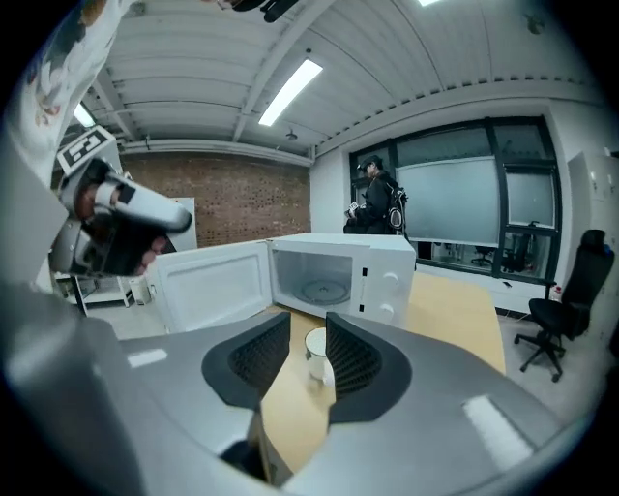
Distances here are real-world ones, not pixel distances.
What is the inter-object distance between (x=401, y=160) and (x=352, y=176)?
1105 mm

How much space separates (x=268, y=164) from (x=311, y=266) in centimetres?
310.9

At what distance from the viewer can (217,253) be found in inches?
14.00

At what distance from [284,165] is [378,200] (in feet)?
8.917

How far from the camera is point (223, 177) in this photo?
2491 mm

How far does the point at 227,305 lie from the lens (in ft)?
1.274

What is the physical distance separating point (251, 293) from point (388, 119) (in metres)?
3.014

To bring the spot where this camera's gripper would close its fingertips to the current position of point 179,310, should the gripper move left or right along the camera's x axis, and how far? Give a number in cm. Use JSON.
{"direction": "left", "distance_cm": 31.7}

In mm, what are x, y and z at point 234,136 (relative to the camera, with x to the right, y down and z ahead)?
(-1380, -1975, 2136)

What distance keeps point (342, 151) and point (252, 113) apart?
1911mm

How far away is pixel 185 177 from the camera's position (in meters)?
2.066

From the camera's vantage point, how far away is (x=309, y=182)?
11.921 ft

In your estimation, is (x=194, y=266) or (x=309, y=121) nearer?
(x=194, y=266)

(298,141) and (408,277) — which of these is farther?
(298,141)

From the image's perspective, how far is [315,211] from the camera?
3607 mm

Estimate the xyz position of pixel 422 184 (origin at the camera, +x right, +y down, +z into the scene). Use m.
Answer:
(1.821, -0.970, 1.937)

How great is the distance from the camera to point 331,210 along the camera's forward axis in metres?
3.215

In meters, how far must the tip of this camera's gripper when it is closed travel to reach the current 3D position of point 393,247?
0.275

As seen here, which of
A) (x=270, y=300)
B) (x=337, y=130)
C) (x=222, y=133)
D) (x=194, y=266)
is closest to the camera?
(x=194, y=266)

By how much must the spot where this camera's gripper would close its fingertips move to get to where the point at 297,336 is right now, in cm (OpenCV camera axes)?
(-2.9, 20.8, 26.5)

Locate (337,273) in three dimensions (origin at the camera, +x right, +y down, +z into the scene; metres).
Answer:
(0.118, 0.129, 0.625)

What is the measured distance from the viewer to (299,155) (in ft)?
9.975

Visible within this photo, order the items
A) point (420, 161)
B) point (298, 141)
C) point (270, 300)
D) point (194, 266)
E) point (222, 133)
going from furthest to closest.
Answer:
point (298, 141) > point (222, 133) > point (420, 161) > point (270, 300) > point (194, 266)

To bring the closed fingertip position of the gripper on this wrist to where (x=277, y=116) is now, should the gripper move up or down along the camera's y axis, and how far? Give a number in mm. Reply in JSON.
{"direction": "up", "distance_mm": 1779}

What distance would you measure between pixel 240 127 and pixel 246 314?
2.819m

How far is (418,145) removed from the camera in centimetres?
186.6

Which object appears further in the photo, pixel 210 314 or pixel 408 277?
pixel 210 314
